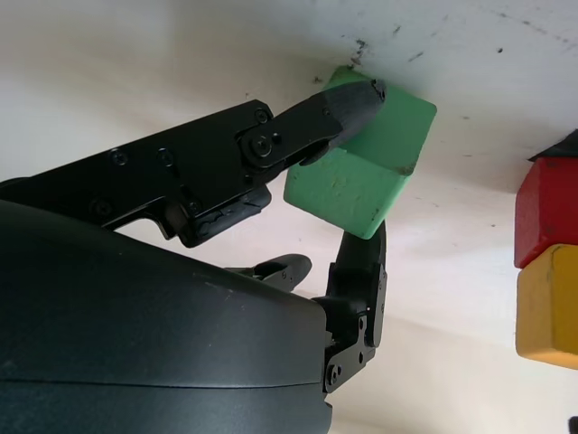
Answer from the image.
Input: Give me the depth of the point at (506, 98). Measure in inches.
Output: About 6.0 in
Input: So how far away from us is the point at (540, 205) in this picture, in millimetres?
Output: About 169 mm
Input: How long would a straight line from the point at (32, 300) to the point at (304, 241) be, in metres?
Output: About 0.360 m
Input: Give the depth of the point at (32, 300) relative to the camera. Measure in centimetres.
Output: About 4.7 cm
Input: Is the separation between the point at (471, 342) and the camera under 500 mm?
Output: No
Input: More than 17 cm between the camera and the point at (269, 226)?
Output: Yes
